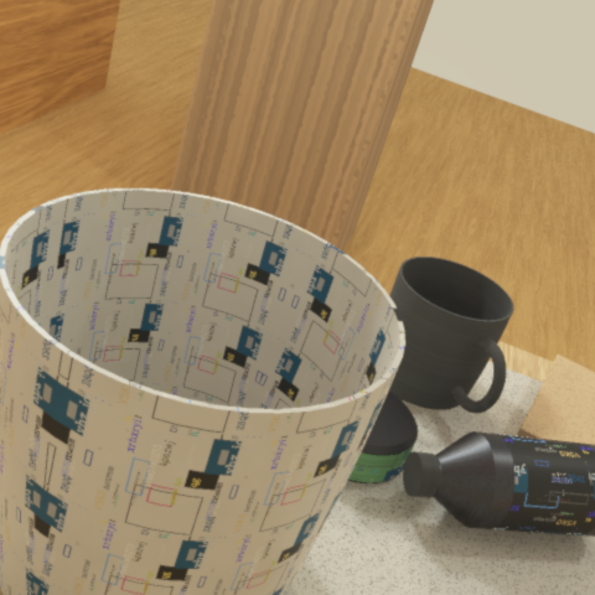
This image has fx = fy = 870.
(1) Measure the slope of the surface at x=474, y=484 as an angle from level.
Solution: 62°
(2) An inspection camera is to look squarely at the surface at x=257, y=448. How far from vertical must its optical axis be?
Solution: 90°
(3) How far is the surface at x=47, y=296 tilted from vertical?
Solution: 3°
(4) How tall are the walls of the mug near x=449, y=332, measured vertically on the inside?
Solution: 9.1 centimetres
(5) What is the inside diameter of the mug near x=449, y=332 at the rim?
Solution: 9.5 centimetres
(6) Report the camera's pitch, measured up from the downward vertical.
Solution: 61°
